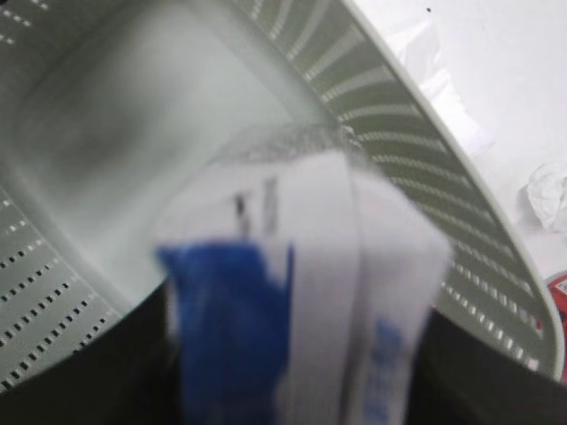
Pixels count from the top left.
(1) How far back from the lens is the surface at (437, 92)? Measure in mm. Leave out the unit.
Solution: 199
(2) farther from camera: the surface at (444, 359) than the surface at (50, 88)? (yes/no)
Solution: no
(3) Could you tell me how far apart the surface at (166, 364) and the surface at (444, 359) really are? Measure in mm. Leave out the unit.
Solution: 45
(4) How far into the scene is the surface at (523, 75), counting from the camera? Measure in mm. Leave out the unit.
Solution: 204
